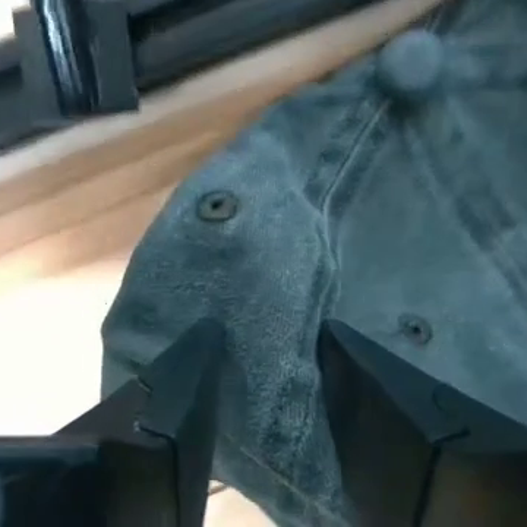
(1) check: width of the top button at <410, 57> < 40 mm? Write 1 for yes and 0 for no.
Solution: 1
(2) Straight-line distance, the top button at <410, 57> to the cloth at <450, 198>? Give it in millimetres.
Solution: 41
